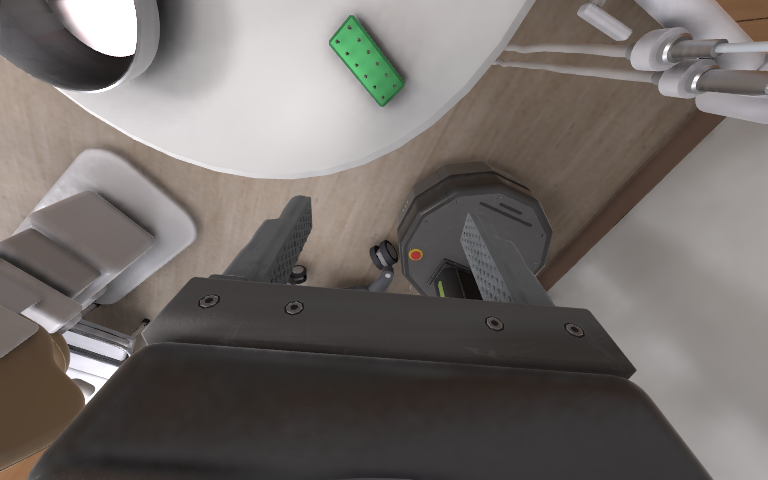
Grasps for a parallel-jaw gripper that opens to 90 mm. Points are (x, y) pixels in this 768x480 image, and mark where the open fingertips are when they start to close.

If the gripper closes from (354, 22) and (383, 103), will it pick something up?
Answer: No

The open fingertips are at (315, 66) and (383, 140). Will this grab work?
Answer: No

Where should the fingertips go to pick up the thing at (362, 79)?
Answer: [[347, 87], [391, 38]]

